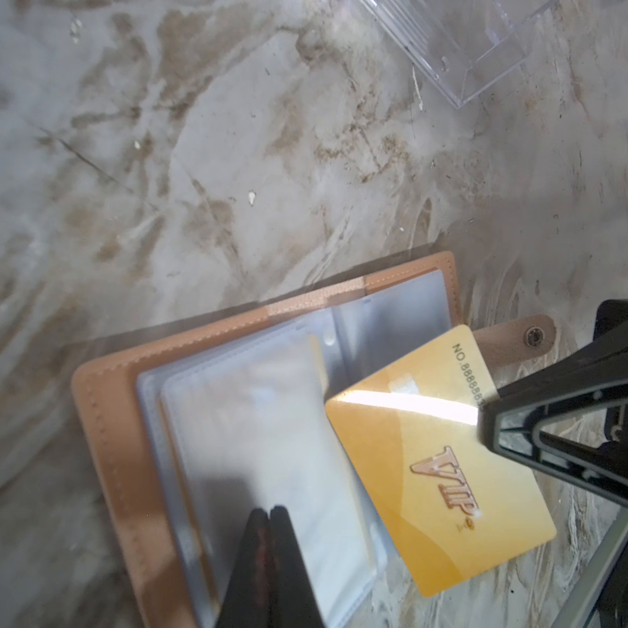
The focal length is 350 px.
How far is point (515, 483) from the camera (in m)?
0.120
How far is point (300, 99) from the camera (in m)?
0.125
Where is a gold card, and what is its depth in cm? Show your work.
Pixel: (460, 506)
Edge pixels: (394, 362), (495, 566)
Size in pixels = sqrt((495 - 394)^2 + (566 - 362)^2) = 228 px
True size ≈ 8.0 cm
Distance from the camera = focal length * true size / size in pixels = 350 * 8.0 / 228 = 12.3 cm
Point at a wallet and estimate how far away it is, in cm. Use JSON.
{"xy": [104, 380], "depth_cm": 8.7}
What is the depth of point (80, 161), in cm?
8.8
